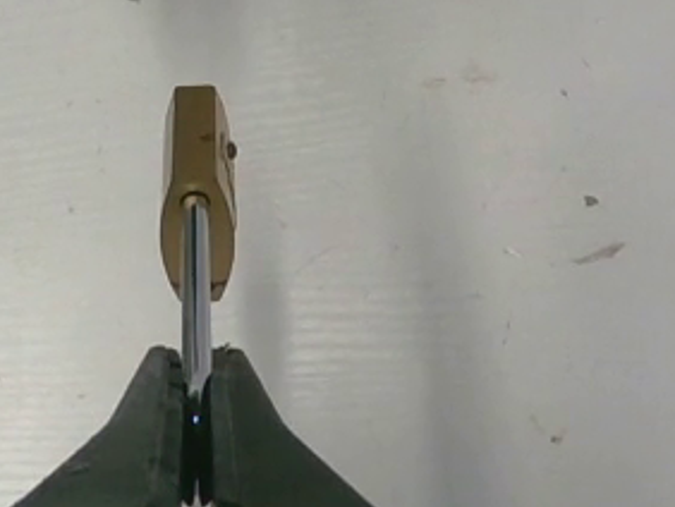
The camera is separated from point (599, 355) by 29 cm.
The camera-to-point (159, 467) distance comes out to 9 cm.
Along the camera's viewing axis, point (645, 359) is 29 cm out.
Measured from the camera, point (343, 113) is 30 cm away.
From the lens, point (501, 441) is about 28 cm away.
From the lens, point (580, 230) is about 29 cm away.
